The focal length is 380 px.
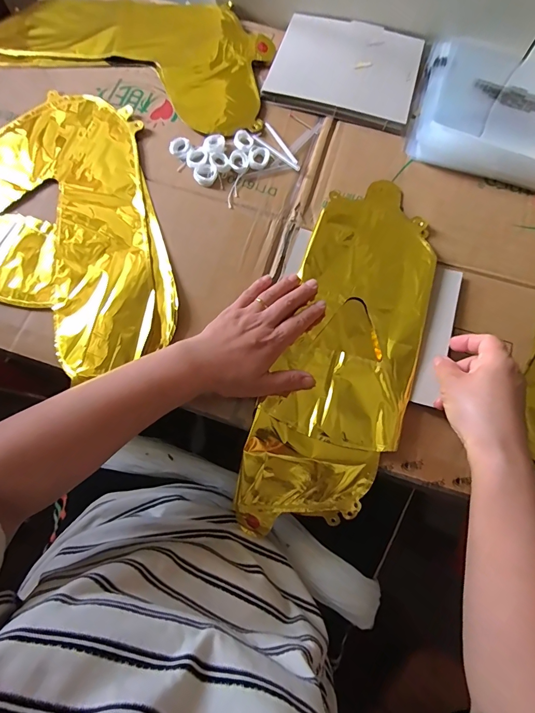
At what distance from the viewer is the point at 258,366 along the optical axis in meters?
0.37

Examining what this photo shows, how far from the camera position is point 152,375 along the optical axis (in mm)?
329

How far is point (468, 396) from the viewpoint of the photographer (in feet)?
1.05

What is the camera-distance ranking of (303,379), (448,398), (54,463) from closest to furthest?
1. (54,463)
2. (448,398)
3. (303,379)

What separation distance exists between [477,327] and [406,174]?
0.22 m

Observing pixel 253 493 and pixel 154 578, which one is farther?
pixel 253 493

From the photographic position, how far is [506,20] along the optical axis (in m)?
0.53

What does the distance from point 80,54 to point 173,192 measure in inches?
11.01

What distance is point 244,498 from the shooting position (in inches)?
15.40

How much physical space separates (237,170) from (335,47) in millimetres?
253

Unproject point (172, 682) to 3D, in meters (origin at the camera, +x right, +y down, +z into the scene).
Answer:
(-0.055, 0.188, 0.217)

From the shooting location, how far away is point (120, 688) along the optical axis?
208 millimetres

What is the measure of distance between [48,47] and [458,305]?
66.2 cm

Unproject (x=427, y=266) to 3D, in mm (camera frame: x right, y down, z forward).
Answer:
(181, -102, 424)

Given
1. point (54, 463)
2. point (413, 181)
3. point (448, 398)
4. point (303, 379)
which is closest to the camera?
point (54, 463)

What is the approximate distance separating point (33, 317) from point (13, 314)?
22mm

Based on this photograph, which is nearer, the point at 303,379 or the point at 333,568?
the point at 303,379

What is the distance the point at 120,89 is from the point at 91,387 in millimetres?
445

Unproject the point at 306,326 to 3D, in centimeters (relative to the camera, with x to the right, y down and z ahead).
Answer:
(4.0, -3.1, 38.7)

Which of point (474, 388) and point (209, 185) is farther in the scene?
point (209, 185)

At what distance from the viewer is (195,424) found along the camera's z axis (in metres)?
0.97

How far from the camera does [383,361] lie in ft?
1.29

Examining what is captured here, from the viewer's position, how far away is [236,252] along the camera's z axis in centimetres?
43.8
